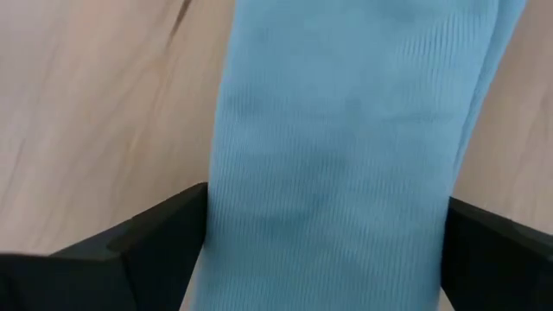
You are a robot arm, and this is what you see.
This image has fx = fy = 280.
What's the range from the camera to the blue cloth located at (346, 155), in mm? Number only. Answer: 94
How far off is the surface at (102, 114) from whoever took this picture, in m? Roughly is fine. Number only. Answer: 0.09
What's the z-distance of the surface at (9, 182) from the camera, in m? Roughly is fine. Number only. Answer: 0.09
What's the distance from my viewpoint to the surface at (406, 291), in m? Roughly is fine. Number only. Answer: 0.09
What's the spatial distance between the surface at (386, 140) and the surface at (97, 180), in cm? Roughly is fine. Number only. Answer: 10
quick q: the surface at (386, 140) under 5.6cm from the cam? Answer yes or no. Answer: No
